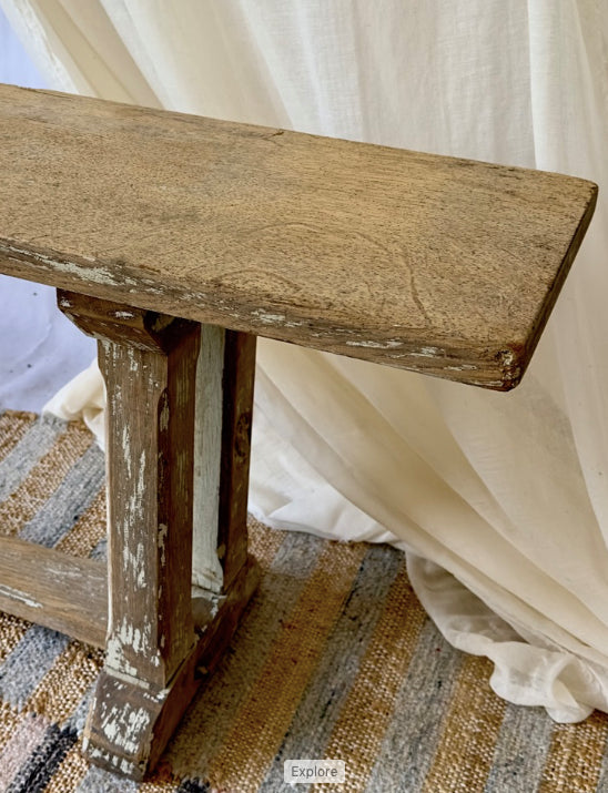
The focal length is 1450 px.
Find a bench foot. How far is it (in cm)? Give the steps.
Pixel: (156, 707)
Opposite edges: (97, 764), (256, 567)
Apparent span = √((256 - 97)² + (764 - 567)²) = 253 px
Actual span ≈ 22.8 cm
Distance from the camera = focal length · actual span / apparent span = 1450 · 22.8 / 253 = 130.7 cm
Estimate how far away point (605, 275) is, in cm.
128.7
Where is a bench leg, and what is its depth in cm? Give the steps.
Pixel: (165, 515)
Opposite edges: (139, 778), (175, 322)
Apparent span = √((175 - 139)² + (778 - 322)²) = 457 px
Actual span ≈ 40.0 cm
Distance from the camera = focal length · actual span / apparent span = 1450 · 40.0 / 457 = 126.9 cm
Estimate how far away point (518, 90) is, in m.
1.28
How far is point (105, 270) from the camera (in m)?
1.02
